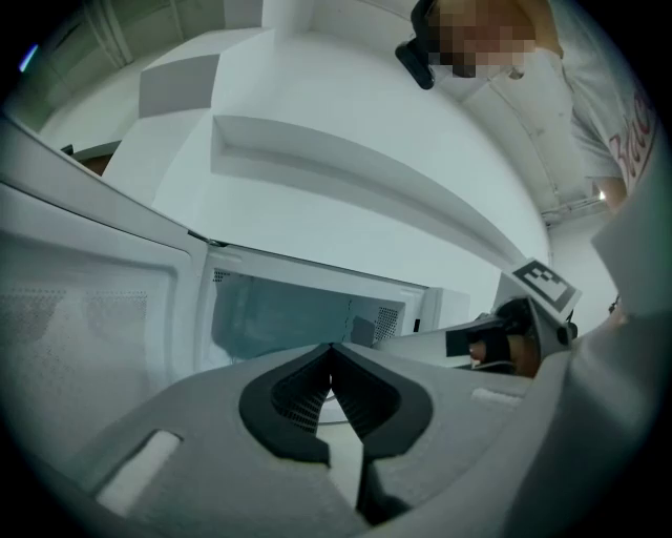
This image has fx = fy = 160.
Range to pixel (x=354, y=127)?
A) 47.1 cm
B) 94.7 cm
C) 382.3 cm
D) 190.3 cm
Answer: A
i need the depth for pixel (x=399, y=343)
A) 11.0 cm
B) 17.2 cm
Answer: A
What's the distance from my viewpoint to pixel (x=288, y=291)?
A) 43.6 cm
B) 77.2 cm
C) 13.9 cm
D) 24.6 cm
Answer: A
Distance of pixel (x=378, y=200) from the lens?
A) 40.4 cm
B) 64.7 cm
Answer: B
What's the front-to-back distance from pixel (x=251, y=245) to pixel (x=440, y=252), relative to the camera?
A) 49.3 cm
B) 4.6 cm
C) 10.2 cm
D) 22.4 cm
Answer: D
Not the pixel distance, the real one: how far is pixel (x=354, y=127) from pixel (x=259, y=322)?
A) 50.0 cm
B) 34.3 cm
C) 72.8 cm
D) 106.2 cm
Answer: C
Are the camera and pixel (x=259, y=322) separated by more than 81 cm?
A) Yes
B) No
Answer: B
